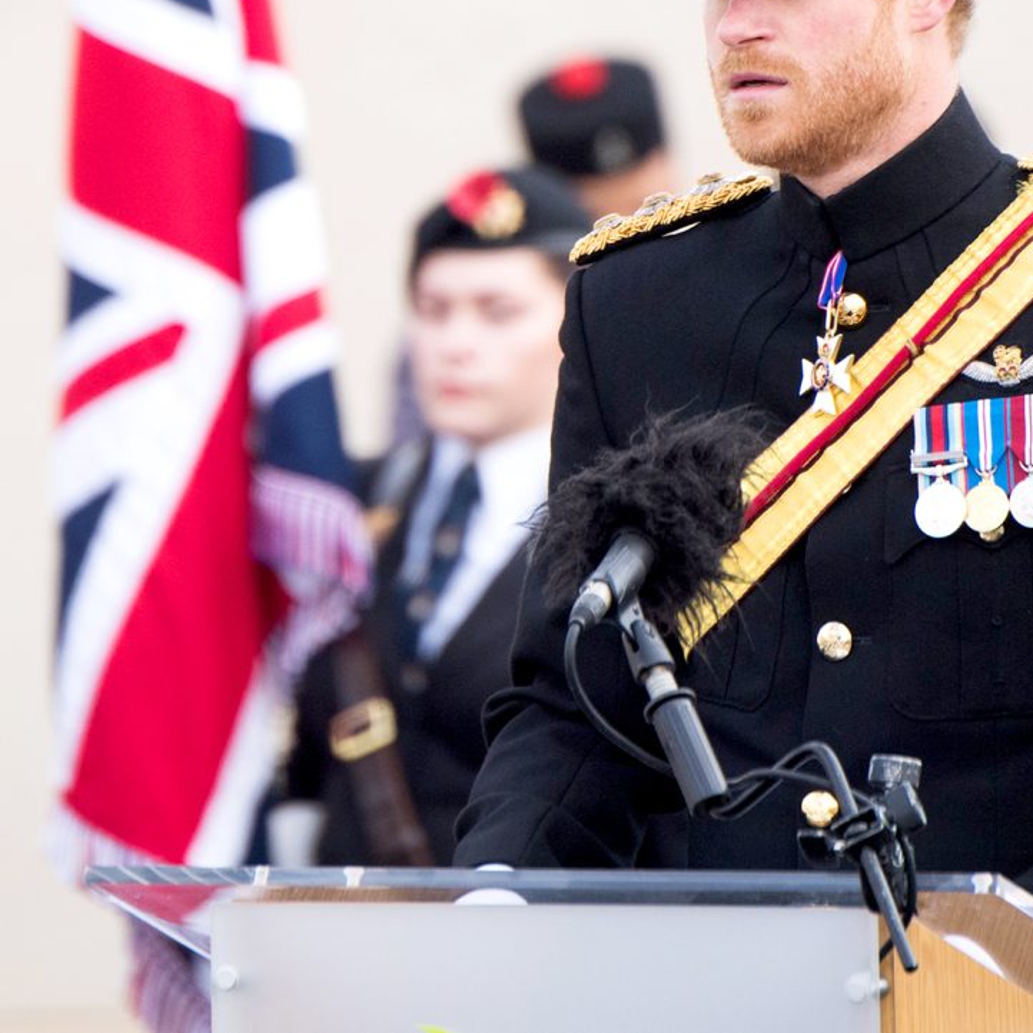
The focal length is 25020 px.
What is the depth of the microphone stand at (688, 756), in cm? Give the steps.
Edge pixels: (568, 622), (915, 887)
Physical size parallel to the image plane ≈ 27.7 cm
Size in the image = sqrt((915 - 568)^2 + (887 - 622)^2) = 437 px
Distance from the camera = focal length * physical size / size in the image = 25020 * 27.7 / 437 = 1585.9 cm
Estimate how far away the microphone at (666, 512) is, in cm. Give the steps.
Edge pixels: (536, 530), (741, 529)
Physical size parallel to the image plane ≈ 13.1 cm
Size in the image = sqrt((741 - 536)^2 + (530 - 529)^2) = 205 px
Distance from the camera = focal length * physical size / size in the image = 25020 * 13.1 / 205 = 1598.8 cm
